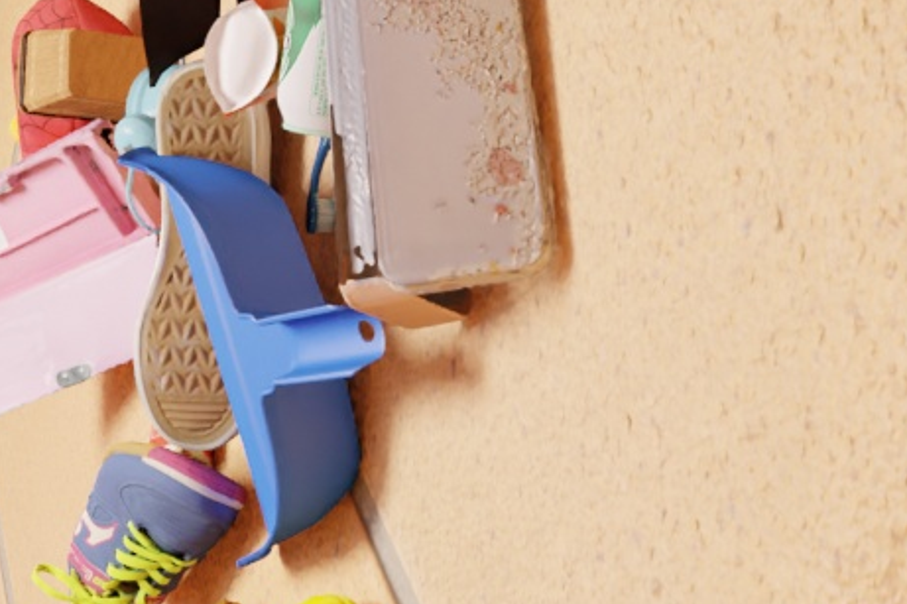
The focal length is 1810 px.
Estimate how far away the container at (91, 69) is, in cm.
131.4
